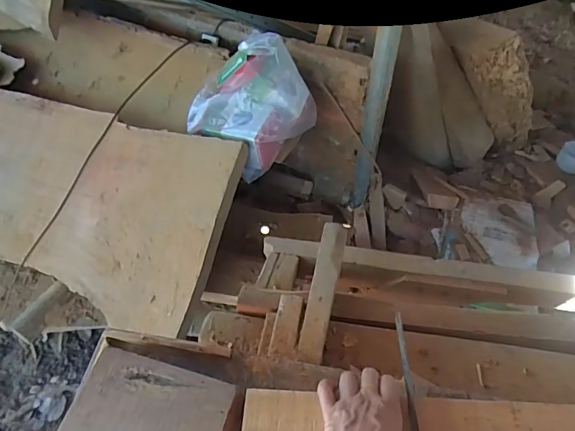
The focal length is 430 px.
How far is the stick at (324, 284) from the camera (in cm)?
61.2
